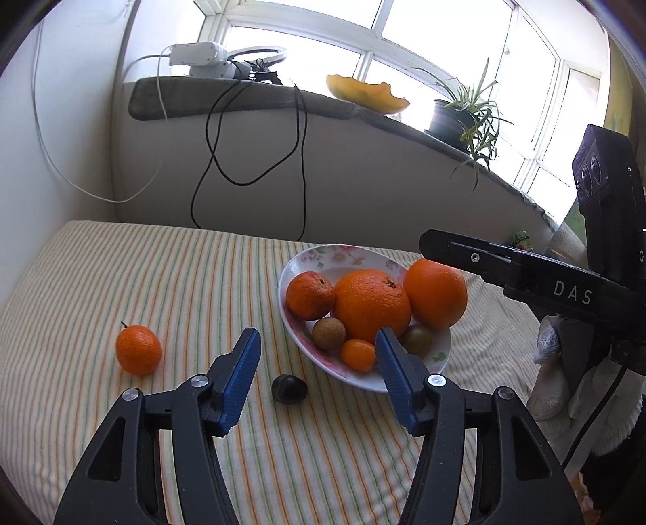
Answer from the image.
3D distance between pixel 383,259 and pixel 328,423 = 8 inches.
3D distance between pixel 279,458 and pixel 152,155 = 19 inches.
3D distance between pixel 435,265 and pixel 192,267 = 9 inches.
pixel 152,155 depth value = 13 inches.
